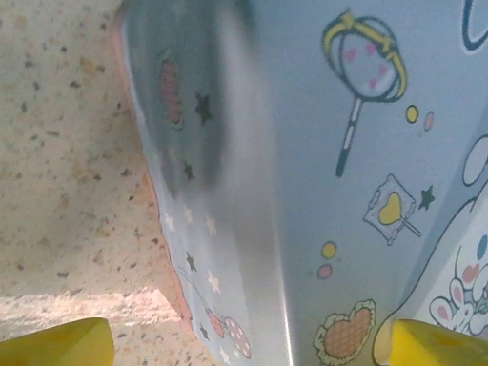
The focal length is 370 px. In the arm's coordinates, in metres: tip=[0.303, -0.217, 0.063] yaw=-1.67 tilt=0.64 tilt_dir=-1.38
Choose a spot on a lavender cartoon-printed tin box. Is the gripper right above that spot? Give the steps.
Lavender cartoon-printed tin box: pixel (343, 129)
Where the gripper would land: (248, 338)
Offset right in the picture ≈ 0.003 m
Offset up in the picture ≈ 0.054 m
Picture right, in the arm's axes = (cos(yaw), sin(yaw)) = (cos(-1.67), sin(-1.67)) = (-0.099, -0.995)
Picture up, in the arm's axes = (-sin(yaw), cos(yaw)) = (0.995, -0.099)
Move = offset right · picture right + offset up · picture up = 0.003 · (-0.099, -0.995) + 0.054 · (0.995, -0.099) = (0.053, -0.008) m
New position = tip + move = (0.303, -0.217) + (0.053, -0.008) = (0.356, -0.225) m
Distance to move = √(0.053² + (-0.008)²) = 0.054 m
Lined up (within 0.02 m)? 0.054 ≥ 0.02, so no
